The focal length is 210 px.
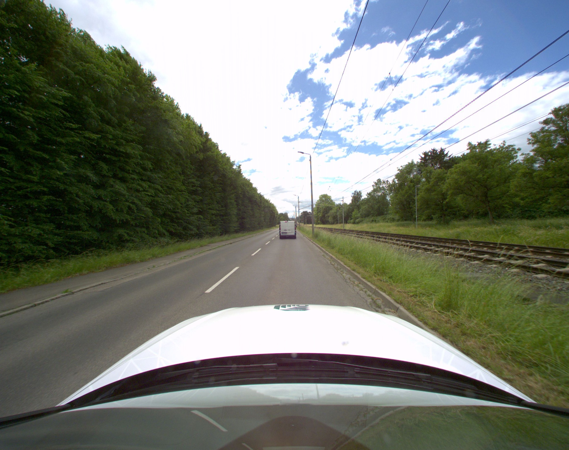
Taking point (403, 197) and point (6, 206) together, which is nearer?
point (6, 206)

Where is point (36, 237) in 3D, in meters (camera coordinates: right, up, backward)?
(-9.40, -0.49, -7.95)

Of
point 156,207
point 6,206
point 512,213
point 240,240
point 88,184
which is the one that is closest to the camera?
point 6,206

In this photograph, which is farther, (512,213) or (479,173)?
(512,213)

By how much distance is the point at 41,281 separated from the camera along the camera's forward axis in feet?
20.9

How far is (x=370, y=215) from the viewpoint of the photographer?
72.5m

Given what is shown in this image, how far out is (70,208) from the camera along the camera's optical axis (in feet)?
30.6

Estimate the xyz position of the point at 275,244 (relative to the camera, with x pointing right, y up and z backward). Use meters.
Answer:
(-0.93, -1.53, -15.60)

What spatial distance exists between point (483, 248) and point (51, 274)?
17.1 metres

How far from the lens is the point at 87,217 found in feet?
32.2

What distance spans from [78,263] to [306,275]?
26.9ft

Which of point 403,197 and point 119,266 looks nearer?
point 119,266

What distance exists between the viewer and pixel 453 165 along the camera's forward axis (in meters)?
24.1

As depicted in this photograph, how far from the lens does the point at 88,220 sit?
10.1 meters

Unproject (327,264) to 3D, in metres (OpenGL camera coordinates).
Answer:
(1.47, -1.50, -7.97)

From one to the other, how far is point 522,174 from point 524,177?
939 mm

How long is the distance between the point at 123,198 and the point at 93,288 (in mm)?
7015

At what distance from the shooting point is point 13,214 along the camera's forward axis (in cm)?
781

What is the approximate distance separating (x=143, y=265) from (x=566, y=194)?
27.6m

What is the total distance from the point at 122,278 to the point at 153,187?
30.9ft

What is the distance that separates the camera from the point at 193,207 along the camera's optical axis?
70.4 ft

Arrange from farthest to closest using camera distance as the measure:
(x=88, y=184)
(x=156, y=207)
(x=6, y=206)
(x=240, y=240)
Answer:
(x=240, y=240), (x=156, y=207), (x=88, y=184), (x=6, y=206)

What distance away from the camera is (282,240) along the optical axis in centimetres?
1903
